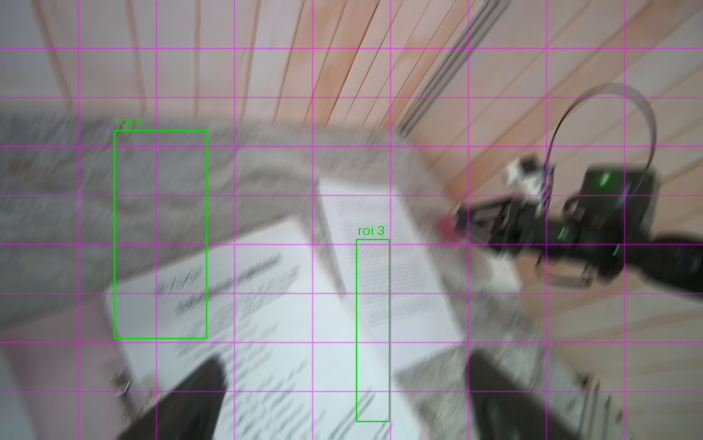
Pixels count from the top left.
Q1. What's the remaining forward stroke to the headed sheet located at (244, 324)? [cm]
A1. To be level with the headed sheet located at (244, 324), the gripper must still advance 13.6 centimeters.

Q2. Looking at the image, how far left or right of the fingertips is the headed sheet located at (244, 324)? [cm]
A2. Measured sideways from the fingers, the position of the headed sheet located at (244, 324) is 10.7 centimeters to the left.

